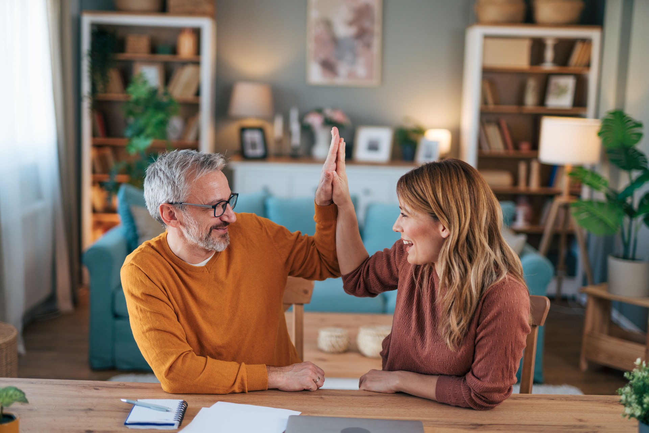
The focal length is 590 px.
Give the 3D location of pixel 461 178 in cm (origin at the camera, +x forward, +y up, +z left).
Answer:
(133, 9, -31)

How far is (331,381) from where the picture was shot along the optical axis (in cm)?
250

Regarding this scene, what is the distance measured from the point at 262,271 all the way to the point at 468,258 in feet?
1.91

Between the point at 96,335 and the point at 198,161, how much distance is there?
1.96 m

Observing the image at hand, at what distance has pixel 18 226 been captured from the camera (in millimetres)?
3436

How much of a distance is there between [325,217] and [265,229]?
0.63ft

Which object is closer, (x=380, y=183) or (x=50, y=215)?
(x=50, y=215)

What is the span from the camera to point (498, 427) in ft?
4.08

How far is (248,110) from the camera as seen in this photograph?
4.85 metres

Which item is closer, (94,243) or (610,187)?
(94,243)

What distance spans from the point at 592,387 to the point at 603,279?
1.68 meters

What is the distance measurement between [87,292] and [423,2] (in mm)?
3705

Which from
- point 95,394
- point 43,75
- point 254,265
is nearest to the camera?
point 95,394

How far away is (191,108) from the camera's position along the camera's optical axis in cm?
514

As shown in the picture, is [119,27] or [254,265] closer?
[254,265]

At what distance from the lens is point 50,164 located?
4043 mm

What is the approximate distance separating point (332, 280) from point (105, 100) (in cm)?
277

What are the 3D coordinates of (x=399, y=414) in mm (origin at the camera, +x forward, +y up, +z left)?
(1276, -429, -163)

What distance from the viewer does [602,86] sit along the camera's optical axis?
15.4 ft

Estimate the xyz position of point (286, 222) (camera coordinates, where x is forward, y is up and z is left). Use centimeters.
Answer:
(366, -4, 24)

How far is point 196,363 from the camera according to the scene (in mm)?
1363

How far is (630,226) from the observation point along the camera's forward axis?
3260mm

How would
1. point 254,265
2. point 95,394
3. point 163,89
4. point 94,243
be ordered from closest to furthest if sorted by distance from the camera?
1. point 95,394
2. point 254,265
3. point 94,243
4. point 163,89
